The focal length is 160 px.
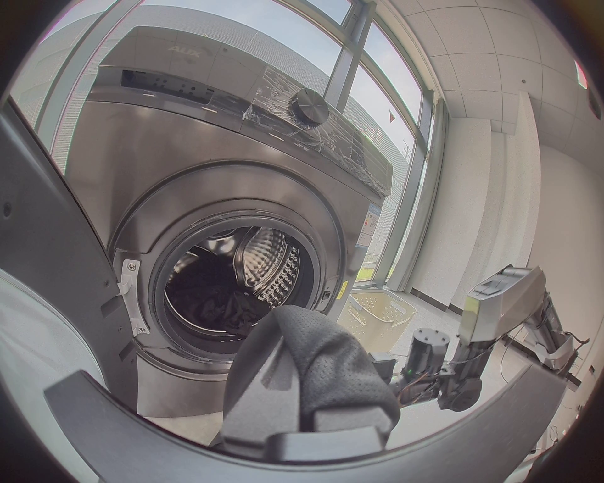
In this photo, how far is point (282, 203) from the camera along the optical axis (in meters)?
0.251

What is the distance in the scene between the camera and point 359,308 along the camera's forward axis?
0.635 metres

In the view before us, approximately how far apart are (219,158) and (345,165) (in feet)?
0.689

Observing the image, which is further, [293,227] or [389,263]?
[389,263]

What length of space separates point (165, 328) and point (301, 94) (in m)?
0.412

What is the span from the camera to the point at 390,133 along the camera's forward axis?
1309 mm

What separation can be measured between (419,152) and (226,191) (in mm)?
2417

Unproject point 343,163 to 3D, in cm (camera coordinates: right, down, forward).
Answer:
(7.6, -14.0, 27.0)

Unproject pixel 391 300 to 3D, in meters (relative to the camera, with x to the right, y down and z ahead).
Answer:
(0.535, 0.354, 0.862)

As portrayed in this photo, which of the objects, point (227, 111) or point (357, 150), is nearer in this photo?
point (227, 111)

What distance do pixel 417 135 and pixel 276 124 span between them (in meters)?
2.353

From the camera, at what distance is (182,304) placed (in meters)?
0.386

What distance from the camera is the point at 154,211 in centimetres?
15.2

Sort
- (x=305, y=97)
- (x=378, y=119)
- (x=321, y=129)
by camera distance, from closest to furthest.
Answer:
(x=305, y=97) < (x=321, y=129) < (x=378, y=119)

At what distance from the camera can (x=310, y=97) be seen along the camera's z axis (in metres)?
0.190

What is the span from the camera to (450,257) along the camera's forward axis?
164.2 cm

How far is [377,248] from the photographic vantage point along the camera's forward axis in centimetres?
177.5

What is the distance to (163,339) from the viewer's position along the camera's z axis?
7.68 inches

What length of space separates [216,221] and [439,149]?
2.697 metres

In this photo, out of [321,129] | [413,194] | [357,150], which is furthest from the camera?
[413,194]

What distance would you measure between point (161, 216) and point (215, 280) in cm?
37.8

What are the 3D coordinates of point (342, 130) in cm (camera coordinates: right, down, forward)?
(7.3, -19.8, 25.2)
